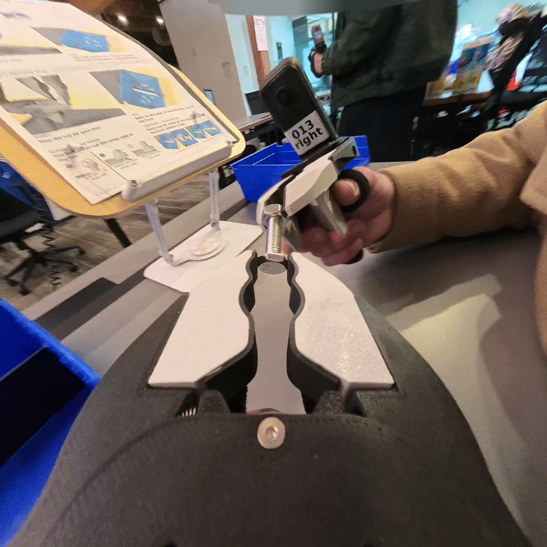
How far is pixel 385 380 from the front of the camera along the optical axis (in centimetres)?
6.3

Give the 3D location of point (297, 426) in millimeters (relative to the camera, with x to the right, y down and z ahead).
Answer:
(5, 33, 50)

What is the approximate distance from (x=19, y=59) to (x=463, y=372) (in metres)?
0.649

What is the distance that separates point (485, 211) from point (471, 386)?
23.2 cm

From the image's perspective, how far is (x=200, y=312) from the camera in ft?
0.279

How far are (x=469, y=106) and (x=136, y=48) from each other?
65.10 inches

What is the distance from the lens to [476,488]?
0.045 meters

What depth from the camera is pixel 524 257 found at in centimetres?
30.4

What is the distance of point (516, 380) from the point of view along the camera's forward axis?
201 mm

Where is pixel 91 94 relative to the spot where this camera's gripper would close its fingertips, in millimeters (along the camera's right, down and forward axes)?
(-266, -251, 193)

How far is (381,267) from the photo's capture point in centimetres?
34.5

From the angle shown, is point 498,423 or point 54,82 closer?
point 498,423

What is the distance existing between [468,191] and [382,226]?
12.6 centimetres

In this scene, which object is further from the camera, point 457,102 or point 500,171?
point 457,102

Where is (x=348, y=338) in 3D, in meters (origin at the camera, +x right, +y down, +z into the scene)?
(0.024, 0.021, 0.075)

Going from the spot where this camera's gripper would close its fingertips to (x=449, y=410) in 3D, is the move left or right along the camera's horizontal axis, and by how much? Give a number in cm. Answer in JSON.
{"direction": "right", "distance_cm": 4.4}

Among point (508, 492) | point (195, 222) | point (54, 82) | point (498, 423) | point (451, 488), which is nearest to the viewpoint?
point (451, 488)

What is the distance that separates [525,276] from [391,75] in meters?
0.954

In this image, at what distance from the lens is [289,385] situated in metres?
0.236

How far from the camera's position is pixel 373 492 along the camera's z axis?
0.135 ft

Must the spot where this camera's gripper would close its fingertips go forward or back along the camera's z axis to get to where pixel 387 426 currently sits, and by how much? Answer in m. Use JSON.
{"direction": "back", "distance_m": 0.089}

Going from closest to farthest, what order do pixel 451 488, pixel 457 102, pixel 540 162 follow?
pixel 451 488
pixel 540 162
pixel 457 102

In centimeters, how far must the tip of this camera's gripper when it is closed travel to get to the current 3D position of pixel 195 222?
53.8

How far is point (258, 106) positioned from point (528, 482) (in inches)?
171.30

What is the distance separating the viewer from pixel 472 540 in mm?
37

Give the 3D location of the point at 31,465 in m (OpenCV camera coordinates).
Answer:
(-0.237, 0.188, 0.225)

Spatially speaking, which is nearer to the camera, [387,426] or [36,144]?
[387,426]
